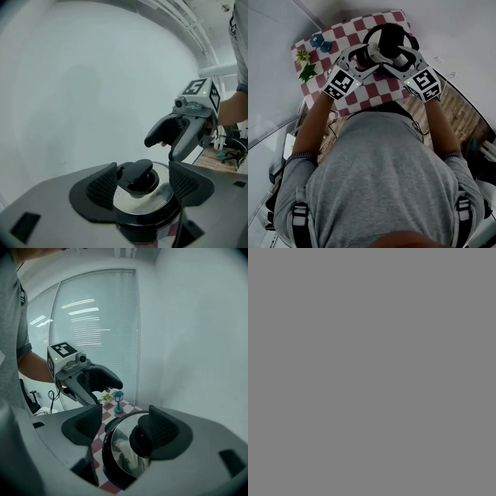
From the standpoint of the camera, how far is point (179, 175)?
0.057 m

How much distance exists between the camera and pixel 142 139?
2.179ft

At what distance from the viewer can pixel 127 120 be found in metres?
0.605

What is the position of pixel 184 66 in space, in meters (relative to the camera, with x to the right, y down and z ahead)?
(0.970, -1.012, 0.957)

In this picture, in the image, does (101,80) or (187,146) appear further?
(101,80)

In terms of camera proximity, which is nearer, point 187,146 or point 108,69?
point 187,146

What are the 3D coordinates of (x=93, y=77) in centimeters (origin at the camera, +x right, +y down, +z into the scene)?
(-20.9, -30.6, 50.0)

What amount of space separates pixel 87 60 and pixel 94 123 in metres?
0.438

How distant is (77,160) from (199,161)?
6.424 ft

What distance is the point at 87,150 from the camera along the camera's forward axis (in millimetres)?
503

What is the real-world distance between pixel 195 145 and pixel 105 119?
51.1cm

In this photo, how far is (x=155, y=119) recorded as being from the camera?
2.355 feet

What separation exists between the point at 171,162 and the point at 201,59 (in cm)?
274.6

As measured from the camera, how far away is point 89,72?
48.7cm

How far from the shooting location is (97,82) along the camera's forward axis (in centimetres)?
51.3

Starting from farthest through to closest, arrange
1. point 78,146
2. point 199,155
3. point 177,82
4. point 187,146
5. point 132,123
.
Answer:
point 199,155, point 177,82, point 132,123, point 78,146, point 187,146

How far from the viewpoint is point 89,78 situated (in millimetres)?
490

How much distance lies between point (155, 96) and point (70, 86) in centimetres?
67.6

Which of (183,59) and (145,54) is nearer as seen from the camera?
(145,54)

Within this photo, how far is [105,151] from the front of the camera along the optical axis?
54.7 centimetres

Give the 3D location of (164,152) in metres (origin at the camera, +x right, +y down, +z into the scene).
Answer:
(0.423, 0.319, 0.777)

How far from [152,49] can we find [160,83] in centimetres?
43.7

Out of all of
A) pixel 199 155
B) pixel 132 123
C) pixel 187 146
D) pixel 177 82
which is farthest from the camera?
pixel 199 155
